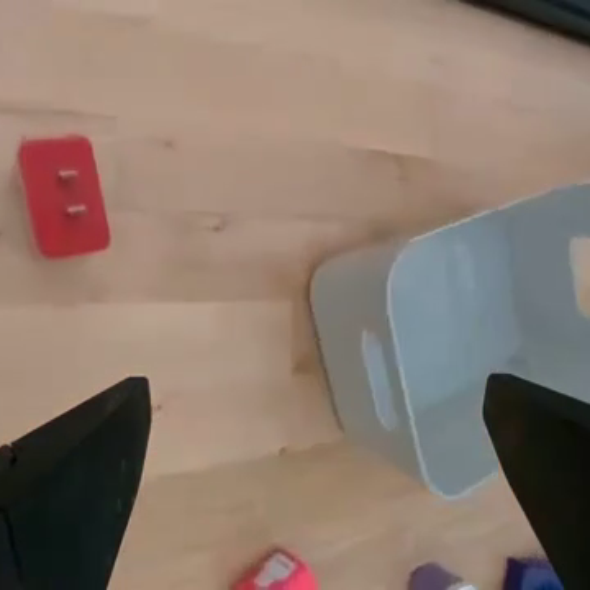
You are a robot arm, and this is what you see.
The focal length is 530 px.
**Question:** If this image were spun half a turn, would the gripper appear right of the red block @ x=63, y=197?
**Answer:** no

**Question:** If the gripper must move toward the red block @ x=63, y=197, should it shift right or left in this view?
**Answer:** left

**Question:** Where, left or right, would the pale translucent bin @ x=492, y=336 be in a top-bottom flipped copy of the picture?
**Answer:** right

